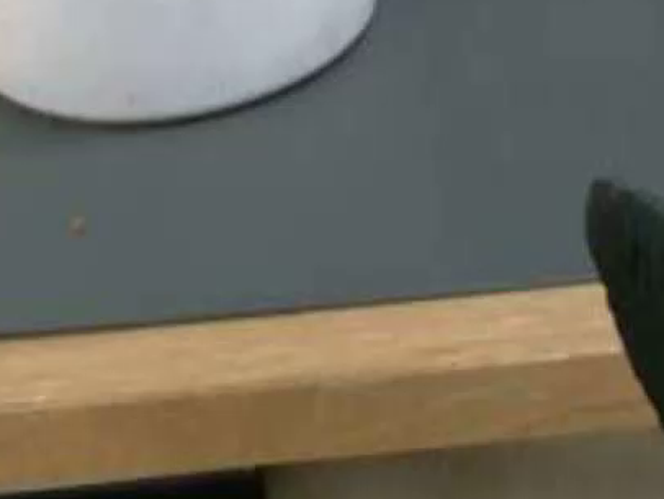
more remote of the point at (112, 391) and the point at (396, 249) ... the point at (396, 249)
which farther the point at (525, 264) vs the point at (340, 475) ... the point at (340, 475)
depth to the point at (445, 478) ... 1.27 m
